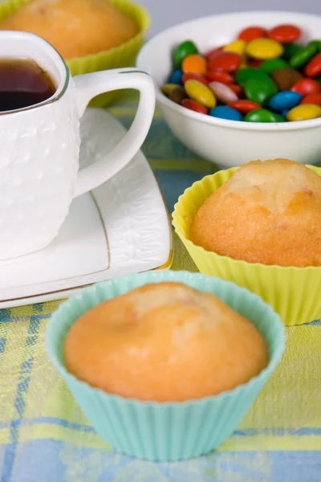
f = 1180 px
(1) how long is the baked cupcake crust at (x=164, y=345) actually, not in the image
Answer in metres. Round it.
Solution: 0.06 meters
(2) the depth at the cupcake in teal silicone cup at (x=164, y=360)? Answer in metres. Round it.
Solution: 0.35 meters
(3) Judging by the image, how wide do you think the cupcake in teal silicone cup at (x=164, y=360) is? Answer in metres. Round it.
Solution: 0.07 meters
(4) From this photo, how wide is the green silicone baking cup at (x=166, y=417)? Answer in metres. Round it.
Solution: 0.06 meters
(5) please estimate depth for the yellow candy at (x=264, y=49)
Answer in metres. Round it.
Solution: 0.52 meters
